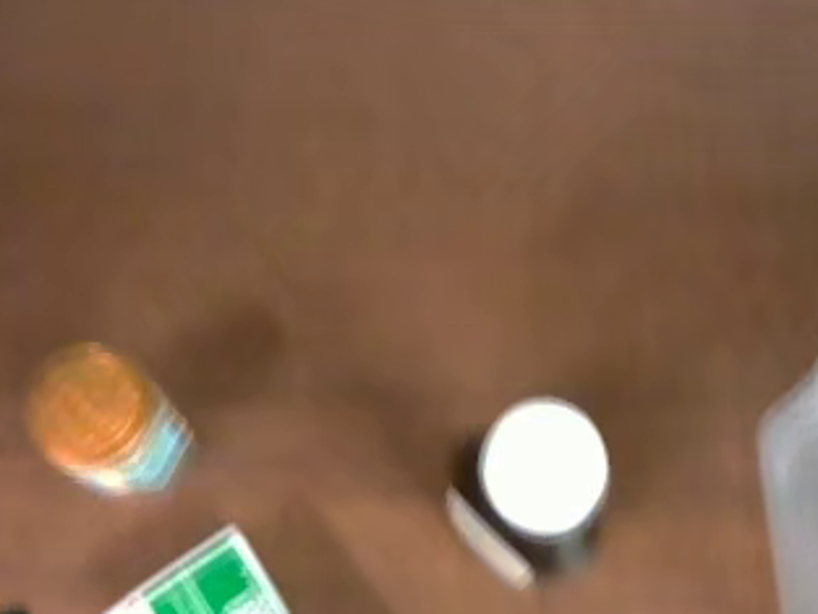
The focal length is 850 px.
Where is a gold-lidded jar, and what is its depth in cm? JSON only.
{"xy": [105, 424], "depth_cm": 27.2}
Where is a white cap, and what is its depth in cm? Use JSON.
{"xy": [542, 453], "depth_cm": 21.1}
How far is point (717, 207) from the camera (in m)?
0.365
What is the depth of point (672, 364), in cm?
33.9
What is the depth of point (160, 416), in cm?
28.7
